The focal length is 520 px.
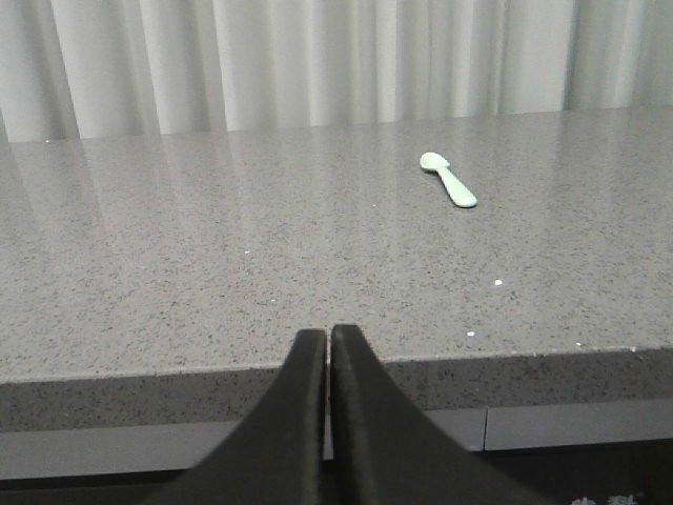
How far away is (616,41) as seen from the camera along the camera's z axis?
860 millimetres

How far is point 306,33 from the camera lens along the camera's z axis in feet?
2.775

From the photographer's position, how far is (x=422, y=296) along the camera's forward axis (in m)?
0.366

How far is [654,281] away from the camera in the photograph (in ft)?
1.198

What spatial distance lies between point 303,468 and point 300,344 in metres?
0.046

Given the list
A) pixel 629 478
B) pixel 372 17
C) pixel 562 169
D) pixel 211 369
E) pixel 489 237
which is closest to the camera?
pixel 211 369

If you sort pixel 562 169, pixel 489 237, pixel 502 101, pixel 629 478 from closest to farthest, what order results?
pixel 629 478 < pixel 489 237 < pixel 562 169 < pixel 502 101

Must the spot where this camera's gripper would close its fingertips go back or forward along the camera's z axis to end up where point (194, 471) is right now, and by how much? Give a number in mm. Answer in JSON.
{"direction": "back", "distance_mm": 54}

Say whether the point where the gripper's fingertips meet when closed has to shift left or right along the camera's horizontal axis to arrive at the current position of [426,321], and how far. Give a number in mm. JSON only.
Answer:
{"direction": "right", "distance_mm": 66}

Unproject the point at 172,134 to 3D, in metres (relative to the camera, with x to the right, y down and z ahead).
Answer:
(-0.258, -0.167, 0.898)

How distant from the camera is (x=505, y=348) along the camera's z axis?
12.06 inches

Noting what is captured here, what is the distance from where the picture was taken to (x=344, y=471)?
9.0 cm

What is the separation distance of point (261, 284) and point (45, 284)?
172mm

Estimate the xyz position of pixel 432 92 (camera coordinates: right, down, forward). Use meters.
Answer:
(0.191, -0.244, 0.917)

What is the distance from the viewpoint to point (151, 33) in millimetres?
843

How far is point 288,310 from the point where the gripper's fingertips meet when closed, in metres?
0.240

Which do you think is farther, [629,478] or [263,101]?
[263,101]

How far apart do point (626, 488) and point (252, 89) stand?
0.760 m

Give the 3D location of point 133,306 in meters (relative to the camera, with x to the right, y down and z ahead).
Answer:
(-0.136, 0.053, 0.375)

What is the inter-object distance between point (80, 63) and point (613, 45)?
2.876ft

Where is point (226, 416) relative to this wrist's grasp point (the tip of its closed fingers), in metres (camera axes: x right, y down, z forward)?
(-0.059, 0.082, 0.199)

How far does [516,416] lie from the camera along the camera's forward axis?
33.2 centimetres

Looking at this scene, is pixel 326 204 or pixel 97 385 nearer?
pixel 97 385

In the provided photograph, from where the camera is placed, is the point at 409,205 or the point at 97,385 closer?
the point at 97,385

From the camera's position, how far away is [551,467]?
35.5 centimetres

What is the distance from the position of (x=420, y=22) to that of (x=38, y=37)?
63.8 cm

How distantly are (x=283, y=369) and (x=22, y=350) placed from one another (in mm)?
306
